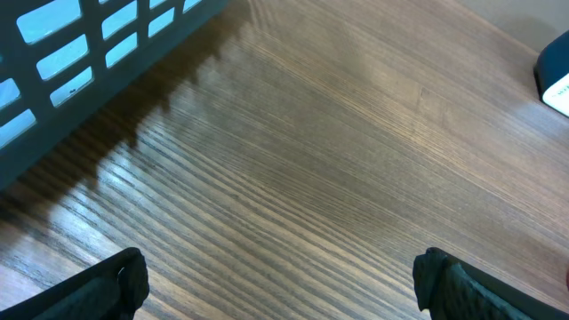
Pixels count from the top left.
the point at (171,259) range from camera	175mm
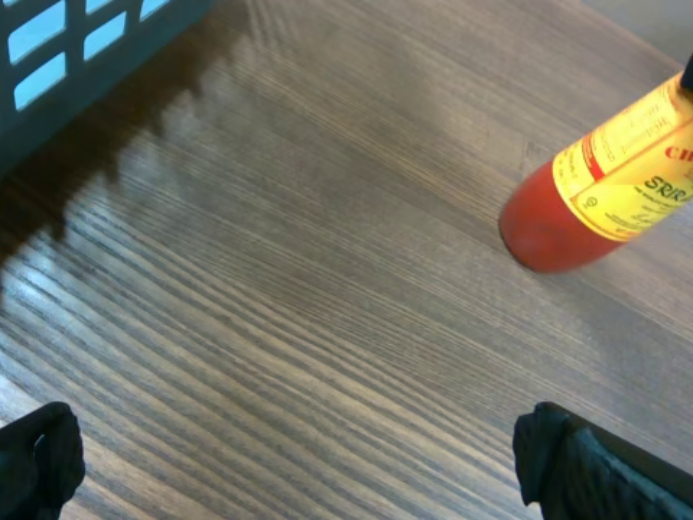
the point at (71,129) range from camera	215mm
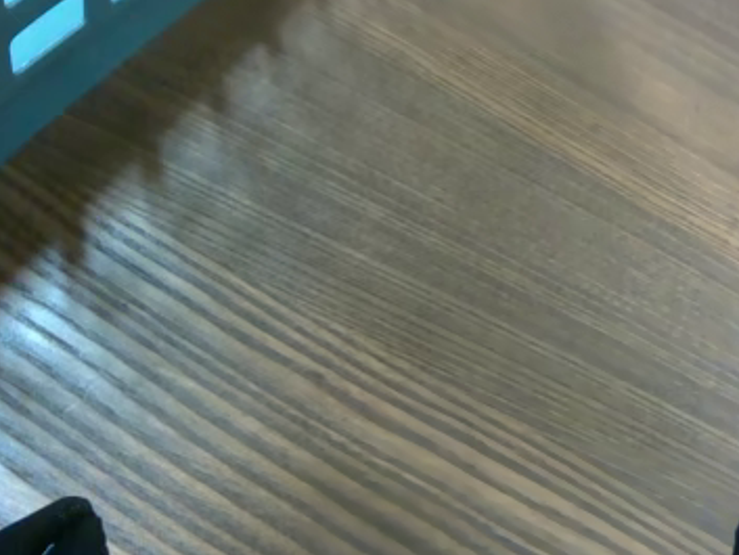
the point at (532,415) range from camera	219mm
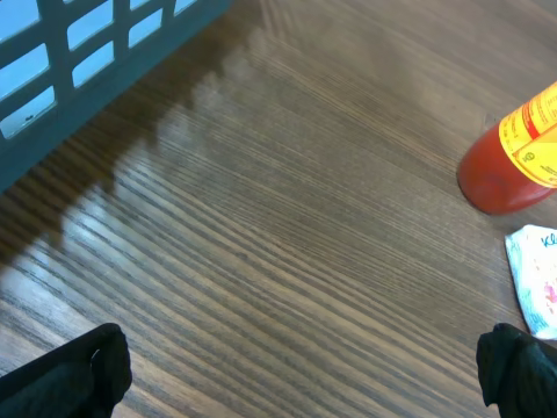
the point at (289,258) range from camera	215mm
